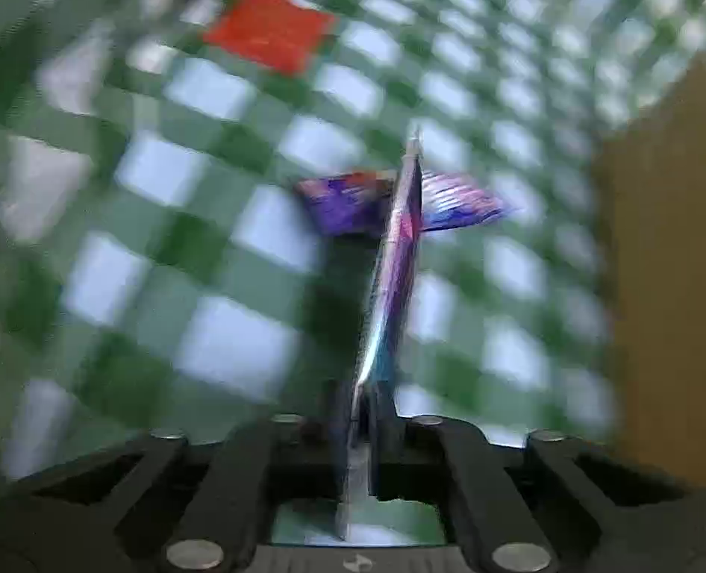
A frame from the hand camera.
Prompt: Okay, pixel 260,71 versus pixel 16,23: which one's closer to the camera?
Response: pixel 16,23

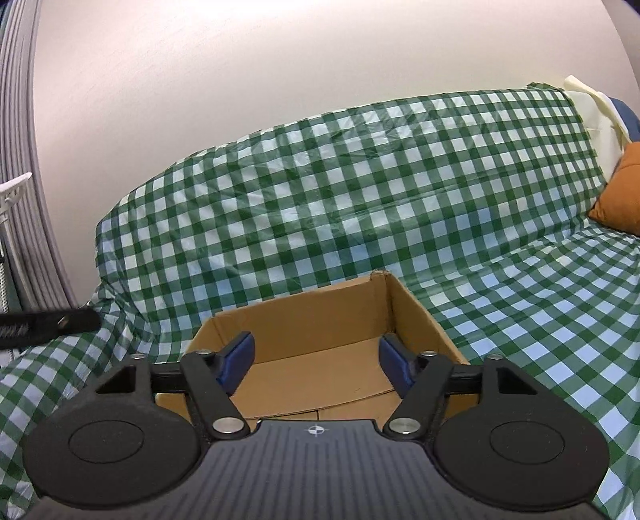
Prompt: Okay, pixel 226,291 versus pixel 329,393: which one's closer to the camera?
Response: pixel 329,393

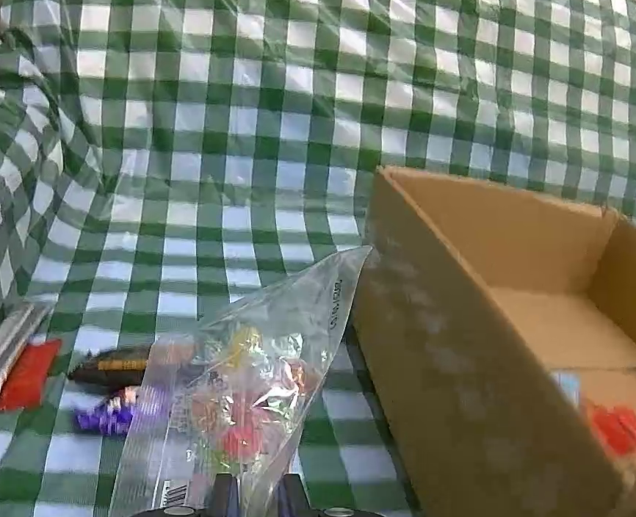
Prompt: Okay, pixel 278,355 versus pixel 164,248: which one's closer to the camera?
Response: pixel 278,355

